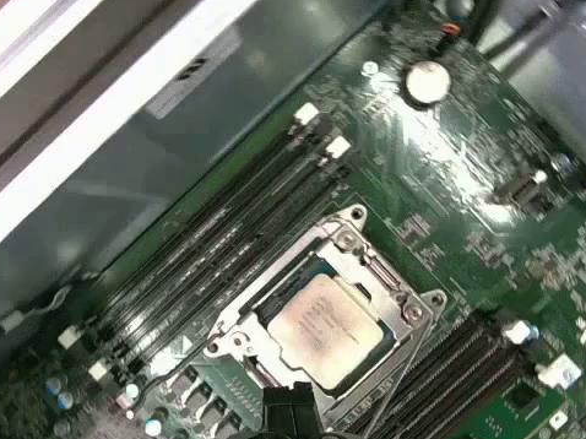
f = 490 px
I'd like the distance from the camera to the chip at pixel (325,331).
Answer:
22.6 cm
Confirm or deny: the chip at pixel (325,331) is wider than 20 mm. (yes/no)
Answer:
Yes
